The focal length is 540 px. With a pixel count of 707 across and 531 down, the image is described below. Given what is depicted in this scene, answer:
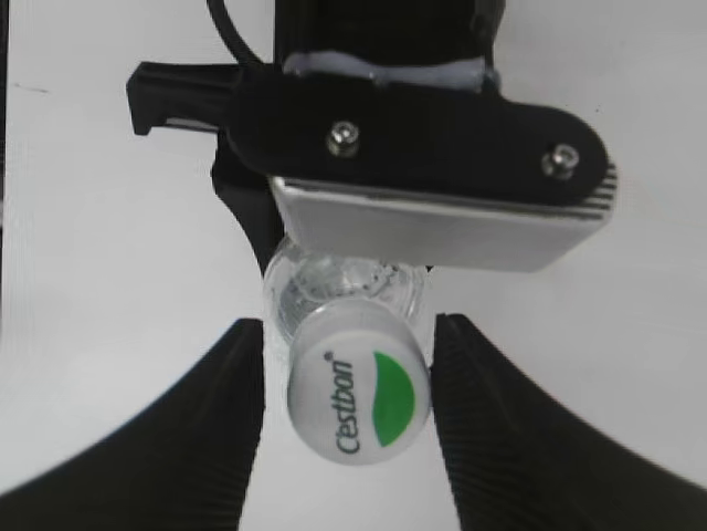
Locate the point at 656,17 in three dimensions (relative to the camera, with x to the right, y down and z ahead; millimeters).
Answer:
(150, -114, 273)

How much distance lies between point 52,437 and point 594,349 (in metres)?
0.298

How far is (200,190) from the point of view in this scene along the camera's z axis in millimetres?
277

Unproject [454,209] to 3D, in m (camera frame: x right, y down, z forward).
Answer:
(0.020, -0.007, 0.108)

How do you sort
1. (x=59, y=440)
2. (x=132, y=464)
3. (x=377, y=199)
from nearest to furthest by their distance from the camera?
(x=132, y=464) → (x=377, y=199) → (x=59, y=440)

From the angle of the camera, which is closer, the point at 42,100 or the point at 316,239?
the point at 316,239

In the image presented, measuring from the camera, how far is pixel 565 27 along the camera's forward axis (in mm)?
273

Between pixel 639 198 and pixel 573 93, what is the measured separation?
0.066 m

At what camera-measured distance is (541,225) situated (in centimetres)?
11.1

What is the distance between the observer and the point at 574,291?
0.963ft

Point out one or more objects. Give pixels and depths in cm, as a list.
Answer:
- cap (356, 383): 11.3 cm

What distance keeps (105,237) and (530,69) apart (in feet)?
0.762

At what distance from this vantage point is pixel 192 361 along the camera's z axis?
291mm

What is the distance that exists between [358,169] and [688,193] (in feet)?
0.827

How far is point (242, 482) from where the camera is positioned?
0.103m

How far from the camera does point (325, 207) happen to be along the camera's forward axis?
0.108 m

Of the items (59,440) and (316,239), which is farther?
(59,440)

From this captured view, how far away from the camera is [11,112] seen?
10.56 inches
